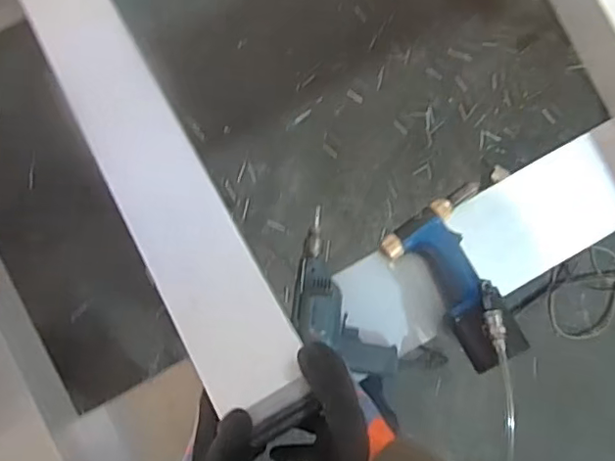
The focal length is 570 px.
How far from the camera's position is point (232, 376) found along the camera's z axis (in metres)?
0.547

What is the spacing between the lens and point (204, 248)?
0.589m

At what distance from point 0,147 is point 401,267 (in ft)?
3.519

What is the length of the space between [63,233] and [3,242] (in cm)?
14.1

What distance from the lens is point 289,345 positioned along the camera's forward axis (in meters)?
0.544

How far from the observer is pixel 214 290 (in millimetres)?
575

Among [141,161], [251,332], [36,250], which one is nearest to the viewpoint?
[251,332]

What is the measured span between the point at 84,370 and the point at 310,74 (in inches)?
36.47

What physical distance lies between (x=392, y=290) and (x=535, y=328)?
2.492 feet

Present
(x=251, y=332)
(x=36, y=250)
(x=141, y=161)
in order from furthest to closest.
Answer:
(x=36, y=250)
(x=141, y=161)
(x=251, y=332)

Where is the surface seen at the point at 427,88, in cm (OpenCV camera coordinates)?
(31.3, -37.0, 147.3)

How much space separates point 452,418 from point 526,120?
2.549 ft

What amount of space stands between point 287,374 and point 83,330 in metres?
1.003

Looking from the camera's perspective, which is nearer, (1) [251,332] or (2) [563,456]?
(1) [251,332]

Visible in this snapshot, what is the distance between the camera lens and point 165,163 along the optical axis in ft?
2.020

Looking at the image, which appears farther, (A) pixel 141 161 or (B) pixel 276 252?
(B) pixel 276 252

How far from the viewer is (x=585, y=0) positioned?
0.817 meters

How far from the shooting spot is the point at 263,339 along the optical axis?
552 mm

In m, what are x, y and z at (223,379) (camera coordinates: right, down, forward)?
(-0.079, 0.142, 0.548)

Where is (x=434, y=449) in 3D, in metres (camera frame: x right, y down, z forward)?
(0.307, 0.528, 1.385)

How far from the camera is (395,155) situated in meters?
1.457

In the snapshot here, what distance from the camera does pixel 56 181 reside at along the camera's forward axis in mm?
1453

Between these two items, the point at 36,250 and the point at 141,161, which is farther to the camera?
the point at 36,250
